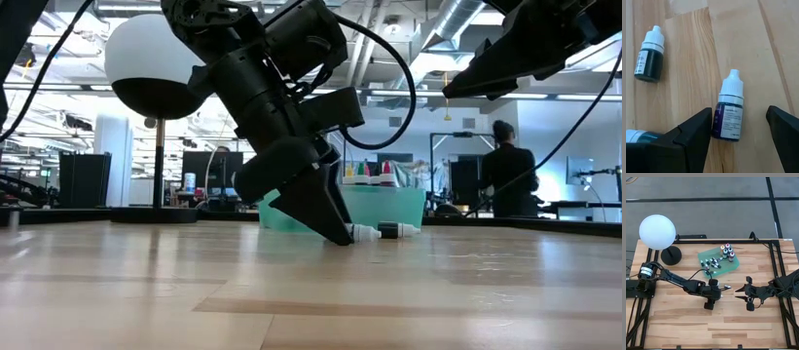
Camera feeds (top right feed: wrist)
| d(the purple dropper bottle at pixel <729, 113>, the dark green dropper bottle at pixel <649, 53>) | 7.1 centimeters |
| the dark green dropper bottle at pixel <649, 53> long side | 4.5 centimeters |
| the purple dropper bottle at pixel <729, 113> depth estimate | 9.5 centimeters |
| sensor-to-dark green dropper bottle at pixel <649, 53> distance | 11.0 centimeters |
